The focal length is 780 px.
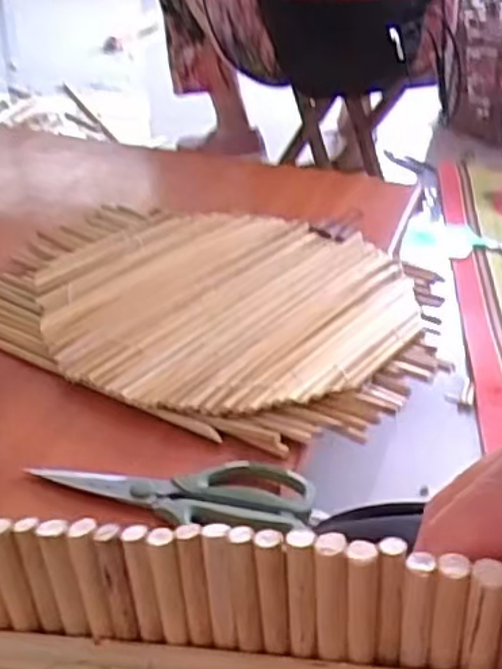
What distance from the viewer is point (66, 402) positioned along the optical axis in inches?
25.16

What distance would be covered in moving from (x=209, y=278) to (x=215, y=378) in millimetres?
154

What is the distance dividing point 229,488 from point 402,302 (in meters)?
0.287

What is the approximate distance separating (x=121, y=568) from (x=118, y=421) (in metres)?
0.440

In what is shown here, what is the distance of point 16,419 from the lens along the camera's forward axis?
61.5 cm

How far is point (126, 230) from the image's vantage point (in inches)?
32.68

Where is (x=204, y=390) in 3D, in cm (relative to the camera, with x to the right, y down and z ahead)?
(-3.6, 4.4, 61.7)

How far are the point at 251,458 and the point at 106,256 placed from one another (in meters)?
0.300

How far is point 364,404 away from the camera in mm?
617

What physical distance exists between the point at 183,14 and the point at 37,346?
36.82 inches

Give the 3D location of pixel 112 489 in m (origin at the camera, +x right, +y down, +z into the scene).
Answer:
(-0.097, 0.109, 0.545)

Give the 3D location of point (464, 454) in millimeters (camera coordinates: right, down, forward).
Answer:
(283, 159, 1021)

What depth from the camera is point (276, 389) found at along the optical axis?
2.023 ft

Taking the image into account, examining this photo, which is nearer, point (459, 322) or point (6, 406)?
point (6, 406)

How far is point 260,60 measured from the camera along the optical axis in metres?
1.248

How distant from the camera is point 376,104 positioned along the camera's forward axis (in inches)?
54.97

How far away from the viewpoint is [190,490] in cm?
53.8

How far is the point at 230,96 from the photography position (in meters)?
1.438

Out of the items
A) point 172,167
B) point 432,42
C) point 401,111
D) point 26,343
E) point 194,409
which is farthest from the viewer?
point 401,111

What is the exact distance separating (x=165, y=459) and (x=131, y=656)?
386 millimetres

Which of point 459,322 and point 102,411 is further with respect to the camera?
point 459,322

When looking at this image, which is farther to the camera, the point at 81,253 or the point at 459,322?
the point at 459,322

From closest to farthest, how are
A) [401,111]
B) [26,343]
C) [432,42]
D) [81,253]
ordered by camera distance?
[26,343], [81,253], [432,42], [401,111]
